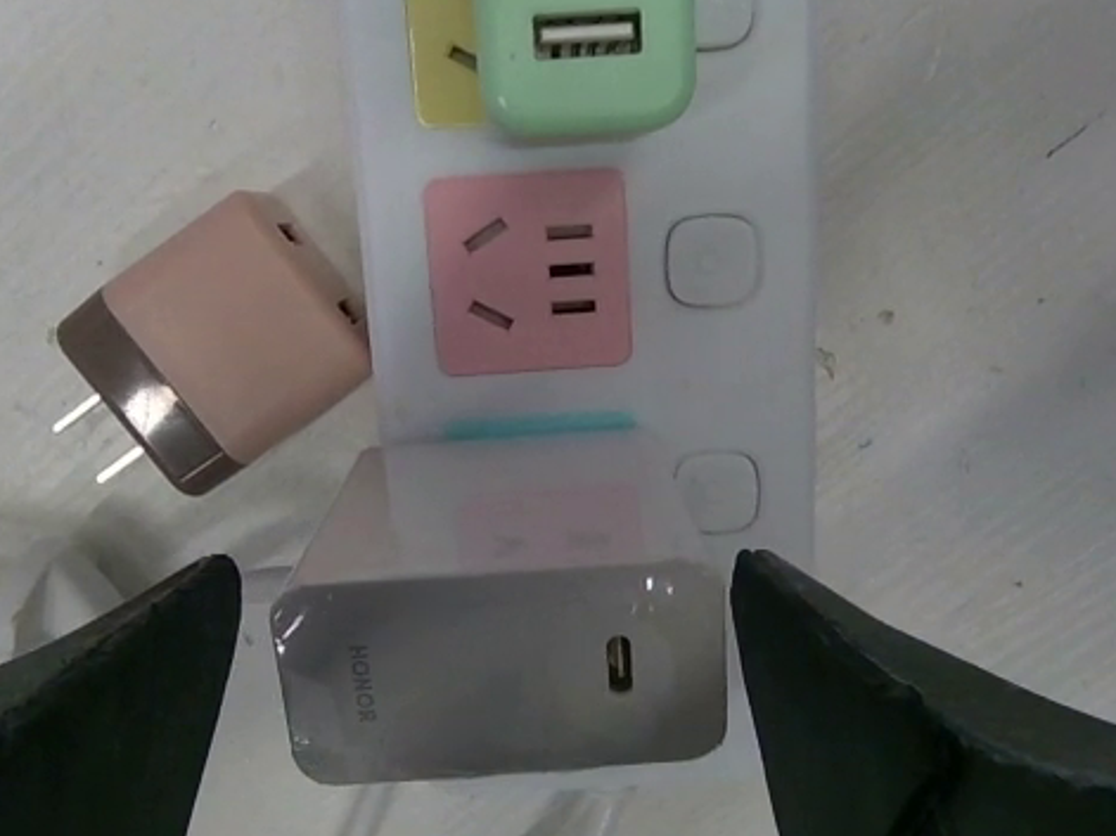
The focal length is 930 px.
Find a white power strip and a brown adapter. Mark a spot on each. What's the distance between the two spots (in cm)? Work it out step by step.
White power strip: pixel (716, 249), depth: about 15.5 cm
Brown adapter: pixel (226, 342), depth: about 16.3 cm
Gap across the image: about 8.7 cm
Depth gap = 16.3 - 15.5 = 0.8 cm
Distance = sqrt(gap across the image^2 + depth gap^2) = sqrt(8.7^2 + 0.8^2) = 8.7 cm
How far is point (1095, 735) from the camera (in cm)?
7.6
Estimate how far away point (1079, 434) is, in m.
0.194
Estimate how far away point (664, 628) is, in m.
0.112
